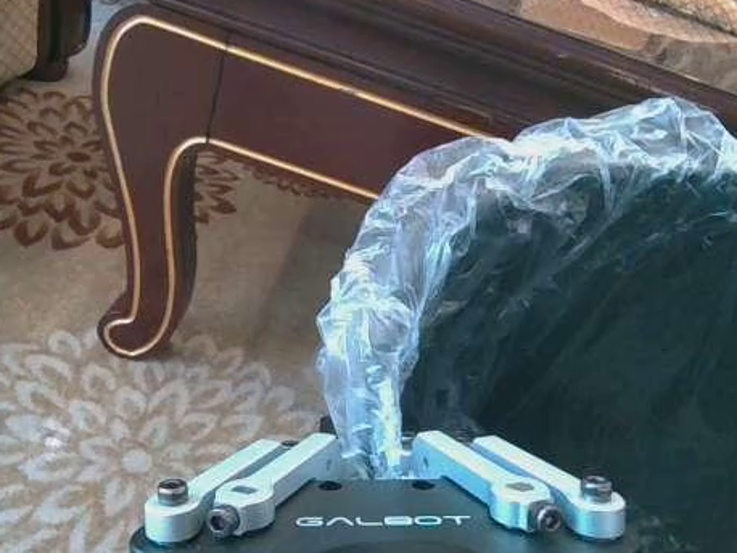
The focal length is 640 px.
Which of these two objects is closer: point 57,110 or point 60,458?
point 60,458

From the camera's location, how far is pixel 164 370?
77.9 centimetres

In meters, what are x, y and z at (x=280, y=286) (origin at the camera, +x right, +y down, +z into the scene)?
(-0.140, 0.017, 1.002)

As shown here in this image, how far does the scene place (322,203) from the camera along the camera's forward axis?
1.272 metres

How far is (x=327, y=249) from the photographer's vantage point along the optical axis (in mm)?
1140

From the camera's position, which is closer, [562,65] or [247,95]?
[562,65]

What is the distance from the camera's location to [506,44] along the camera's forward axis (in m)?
0.515

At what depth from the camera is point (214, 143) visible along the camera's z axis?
2.010ft

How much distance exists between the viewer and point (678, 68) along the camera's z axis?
54.4 cm

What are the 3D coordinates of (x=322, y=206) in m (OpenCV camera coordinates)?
(-0.093, -0.140, 1.268)

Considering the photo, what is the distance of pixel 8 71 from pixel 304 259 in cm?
68.5

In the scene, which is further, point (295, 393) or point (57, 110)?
point (57, 110)

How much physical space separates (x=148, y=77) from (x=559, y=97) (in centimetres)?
37.3

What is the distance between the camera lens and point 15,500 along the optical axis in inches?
22.87

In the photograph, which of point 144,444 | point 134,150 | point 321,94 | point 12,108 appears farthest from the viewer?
point 12,108

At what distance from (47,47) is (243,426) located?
97.2 cm

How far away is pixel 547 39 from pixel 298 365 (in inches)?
20.91

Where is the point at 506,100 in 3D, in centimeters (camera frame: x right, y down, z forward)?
(11.9, -15.3, 55.8)

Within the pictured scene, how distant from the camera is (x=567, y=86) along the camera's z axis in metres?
0.534

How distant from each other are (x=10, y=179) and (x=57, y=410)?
0.510 metres

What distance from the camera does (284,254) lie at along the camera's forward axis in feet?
3.558

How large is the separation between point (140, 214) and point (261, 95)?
19.7cm

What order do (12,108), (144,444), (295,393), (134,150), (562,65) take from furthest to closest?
(12,108) > (295,393) > (144,444) > (134,150) > (562,65)
